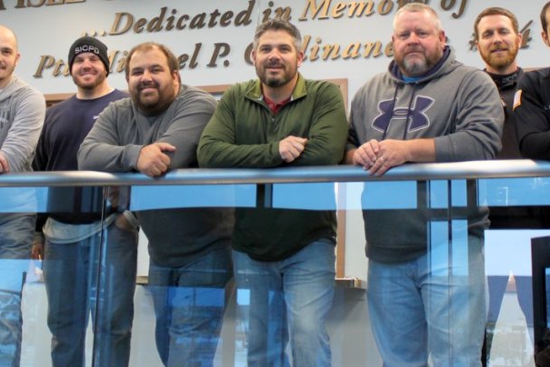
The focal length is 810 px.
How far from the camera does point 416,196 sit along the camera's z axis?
8.69 ft

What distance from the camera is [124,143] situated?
3.26m

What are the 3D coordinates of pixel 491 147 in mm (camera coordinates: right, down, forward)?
(724, -121, 2736)

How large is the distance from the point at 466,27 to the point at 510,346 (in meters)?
3.48

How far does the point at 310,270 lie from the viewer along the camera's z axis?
8.97 feet

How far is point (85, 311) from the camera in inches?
116

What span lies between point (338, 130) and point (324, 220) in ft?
1.20

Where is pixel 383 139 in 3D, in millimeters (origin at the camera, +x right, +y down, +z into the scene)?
(387, -158, 2917)

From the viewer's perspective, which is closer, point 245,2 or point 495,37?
point 495,37

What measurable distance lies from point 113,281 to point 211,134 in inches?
25.4

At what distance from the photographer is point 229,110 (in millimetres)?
3114

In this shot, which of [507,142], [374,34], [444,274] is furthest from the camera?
[374,34]

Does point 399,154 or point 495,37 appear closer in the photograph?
point 399,154

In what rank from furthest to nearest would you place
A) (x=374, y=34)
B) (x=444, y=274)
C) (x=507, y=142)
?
(x=374, y=34)
(x=507, y=142)
(x=444, y=274)

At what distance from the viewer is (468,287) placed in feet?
8.34

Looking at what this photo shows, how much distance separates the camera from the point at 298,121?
298 centimetres

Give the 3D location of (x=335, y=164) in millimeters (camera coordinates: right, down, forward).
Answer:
(210, -64, 2806)

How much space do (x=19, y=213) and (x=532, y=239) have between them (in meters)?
1.90

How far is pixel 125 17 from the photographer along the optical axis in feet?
21.0

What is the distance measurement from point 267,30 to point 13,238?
4.19ft

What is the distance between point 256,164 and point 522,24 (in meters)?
3.33

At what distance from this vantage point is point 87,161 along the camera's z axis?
10.3ft
